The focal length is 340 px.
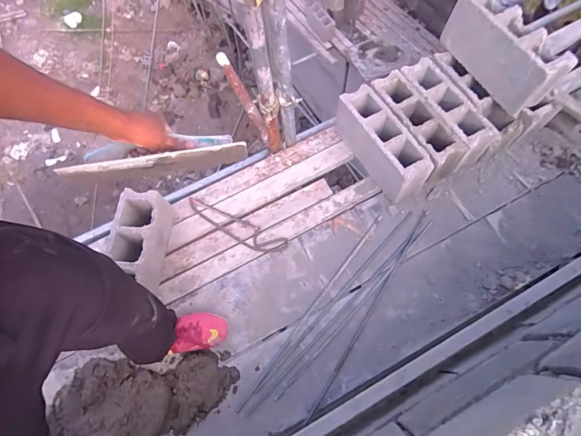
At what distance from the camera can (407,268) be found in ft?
4.00

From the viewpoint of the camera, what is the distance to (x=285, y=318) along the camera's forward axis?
117.2 centimetres

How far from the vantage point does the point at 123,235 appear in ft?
3.65

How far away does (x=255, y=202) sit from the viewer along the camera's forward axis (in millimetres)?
1347

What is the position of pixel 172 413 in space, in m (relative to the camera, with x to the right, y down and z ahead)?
(-0.372, 0.616, 1.076)

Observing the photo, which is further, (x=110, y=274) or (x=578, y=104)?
(x=578, y=104)

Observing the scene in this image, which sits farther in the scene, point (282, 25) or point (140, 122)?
point (282, 25)

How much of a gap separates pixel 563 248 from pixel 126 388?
158.4cm

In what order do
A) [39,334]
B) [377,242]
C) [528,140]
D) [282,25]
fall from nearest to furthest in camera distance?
1. [39,334]
2. [282,25]
3. [377,242]
4. [528,140]

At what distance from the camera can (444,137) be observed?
1.21m

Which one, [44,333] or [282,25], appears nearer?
[44,333]

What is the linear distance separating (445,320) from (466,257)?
0.25 meters

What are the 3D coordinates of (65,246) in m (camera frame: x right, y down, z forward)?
(-0.409, 0.051, 0.620)

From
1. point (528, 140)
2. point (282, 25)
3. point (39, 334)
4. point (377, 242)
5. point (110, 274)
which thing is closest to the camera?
point (39, 334)

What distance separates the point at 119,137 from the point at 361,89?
0.95 meters

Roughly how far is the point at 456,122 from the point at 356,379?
0.99 metres

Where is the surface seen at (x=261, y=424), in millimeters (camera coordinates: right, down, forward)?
(-88, 633, 1044)

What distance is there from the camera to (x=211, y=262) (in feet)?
4.12

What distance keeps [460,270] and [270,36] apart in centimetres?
99.1

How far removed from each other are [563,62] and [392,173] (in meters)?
0.60

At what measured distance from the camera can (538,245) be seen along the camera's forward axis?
124.4cm

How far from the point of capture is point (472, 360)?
3.359 feet

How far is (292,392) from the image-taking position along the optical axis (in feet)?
3.51
